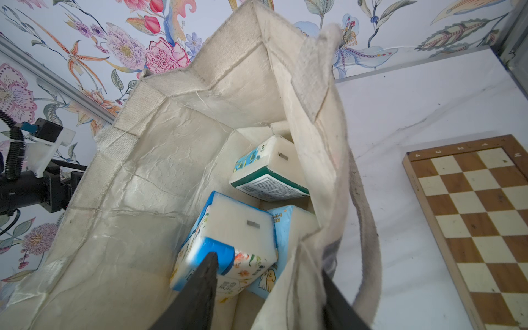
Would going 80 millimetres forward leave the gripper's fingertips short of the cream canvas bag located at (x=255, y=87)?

Yes.

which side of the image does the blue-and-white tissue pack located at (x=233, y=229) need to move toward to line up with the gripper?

Right.

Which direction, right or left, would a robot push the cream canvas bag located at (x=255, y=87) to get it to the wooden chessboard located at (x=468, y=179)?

Right.

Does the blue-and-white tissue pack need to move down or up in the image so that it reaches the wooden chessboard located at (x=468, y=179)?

Up.

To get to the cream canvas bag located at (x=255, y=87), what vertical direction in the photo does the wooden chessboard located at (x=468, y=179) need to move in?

Up.

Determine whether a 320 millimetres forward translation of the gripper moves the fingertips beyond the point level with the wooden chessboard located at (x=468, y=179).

Yes.

